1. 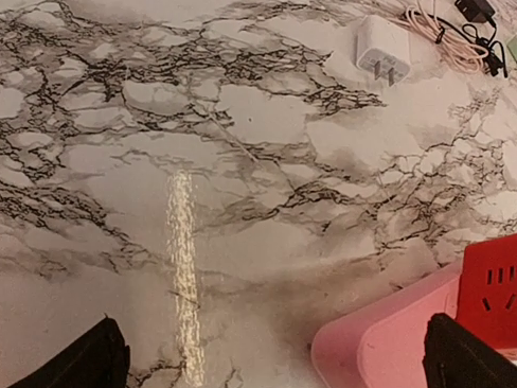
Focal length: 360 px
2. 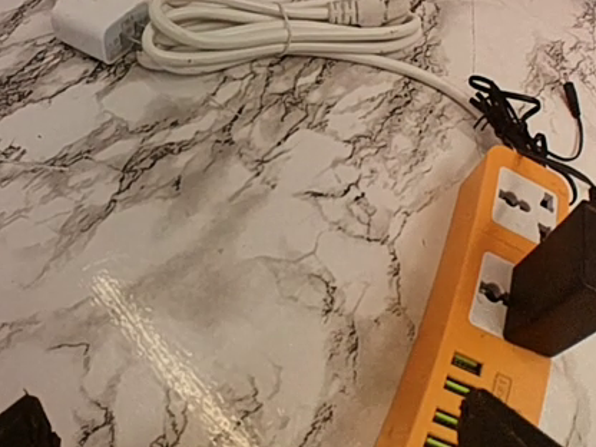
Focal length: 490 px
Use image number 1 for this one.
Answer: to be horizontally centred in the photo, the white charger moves left.
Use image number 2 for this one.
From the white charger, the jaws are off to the right as seen in the photo.
